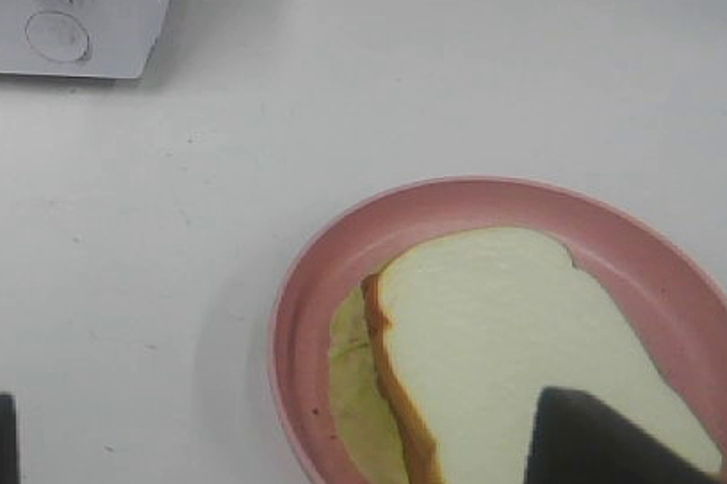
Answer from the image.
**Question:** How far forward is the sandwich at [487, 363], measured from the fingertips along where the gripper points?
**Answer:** About 20.6 cm, forward only.

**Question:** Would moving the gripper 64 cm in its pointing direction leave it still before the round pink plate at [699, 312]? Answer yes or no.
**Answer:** No.

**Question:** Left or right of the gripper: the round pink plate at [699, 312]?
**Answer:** Right for the round pink plate at [699, 312].

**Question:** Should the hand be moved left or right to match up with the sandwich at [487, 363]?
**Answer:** Right, no doubt.

